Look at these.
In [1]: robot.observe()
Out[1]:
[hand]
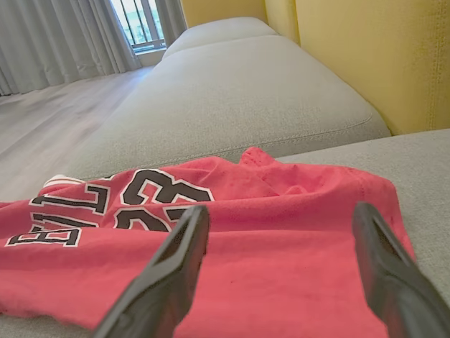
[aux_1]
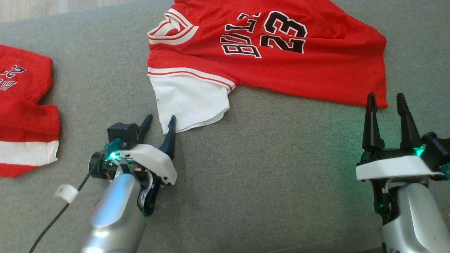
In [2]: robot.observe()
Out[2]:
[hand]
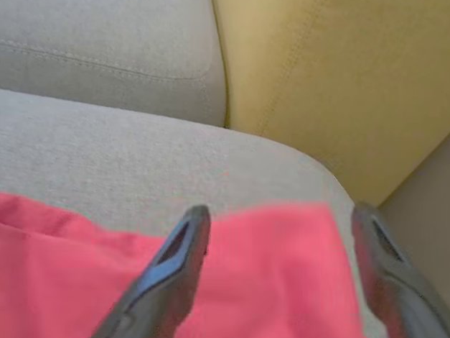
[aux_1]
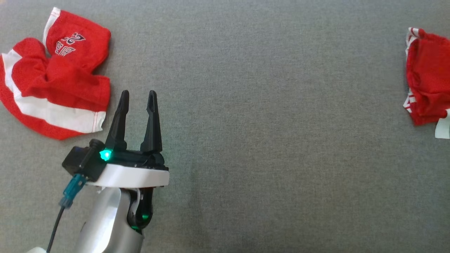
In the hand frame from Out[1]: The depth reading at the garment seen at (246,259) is 9.3 inches.
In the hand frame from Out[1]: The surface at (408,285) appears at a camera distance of 2.8 inches.
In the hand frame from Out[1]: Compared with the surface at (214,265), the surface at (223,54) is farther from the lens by 36.6 inches.
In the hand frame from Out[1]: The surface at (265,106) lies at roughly 24.3 inches from the camera.
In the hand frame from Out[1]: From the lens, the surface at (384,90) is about 23.6 inches away.
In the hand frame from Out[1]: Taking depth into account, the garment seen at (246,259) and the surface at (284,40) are 47.2 inches apart.
